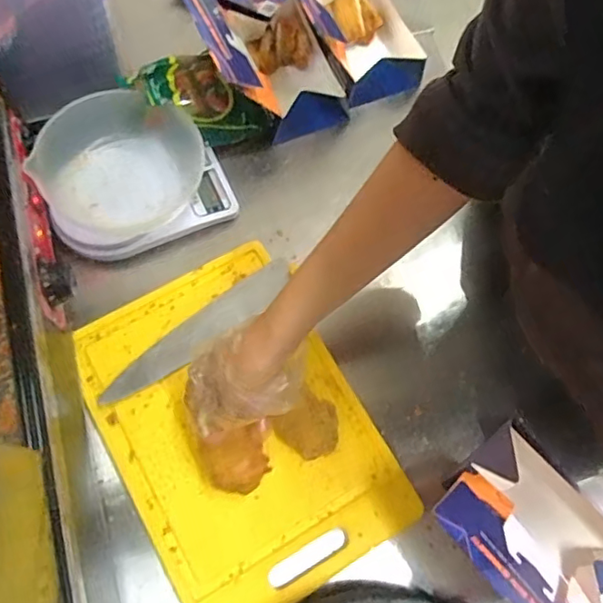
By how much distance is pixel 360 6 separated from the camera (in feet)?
2.45

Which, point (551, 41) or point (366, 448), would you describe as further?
point (366, 448)

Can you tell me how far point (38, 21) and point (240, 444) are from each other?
1.531 feet

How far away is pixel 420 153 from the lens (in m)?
0.43

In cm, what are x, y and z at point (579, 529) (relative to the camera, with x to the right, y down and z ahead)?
(27.9, 22.9, 56.3)

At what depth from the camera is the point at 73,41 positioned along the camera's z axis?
0.61 metres

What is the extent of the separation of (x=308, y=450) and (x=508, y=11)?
1.341 ft

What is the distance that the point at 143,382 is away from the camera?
1.919ft

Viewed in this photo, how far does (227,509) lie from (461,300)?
1.602 ft

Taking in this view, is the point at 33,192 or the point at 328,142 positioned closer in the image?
the point at 33,192

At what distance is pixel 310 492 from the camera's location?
0.56 meters

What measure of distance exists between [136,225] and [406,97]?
394mm

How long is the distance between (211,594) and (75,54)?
584 mm

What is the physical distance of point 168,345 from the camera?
597 mm

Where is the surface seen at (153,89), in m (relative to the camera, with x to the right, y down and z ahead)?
(-0.160, -0.229, 0.608)

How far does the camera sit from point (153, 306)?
615 mm

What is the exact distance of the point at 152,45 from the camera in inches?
30.82

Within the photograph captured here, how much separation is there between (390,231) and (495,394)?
0.864ft

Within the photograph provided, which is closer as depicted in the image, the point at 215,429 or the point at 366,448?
the point at 215,429

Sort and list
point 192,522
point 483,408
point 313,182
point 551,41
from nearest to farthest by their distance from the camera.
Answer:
point 551,41 → point 192,522 → point 483,408 → point 313,182

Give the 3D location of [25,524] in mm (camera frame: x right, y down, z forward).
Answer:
(-260, 210, 530)

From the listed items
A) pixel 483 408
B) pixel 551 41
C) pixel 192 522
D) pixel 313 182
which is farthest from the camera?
pixel 313 182

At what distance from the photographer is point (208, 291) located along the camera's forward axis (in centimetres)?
62.0
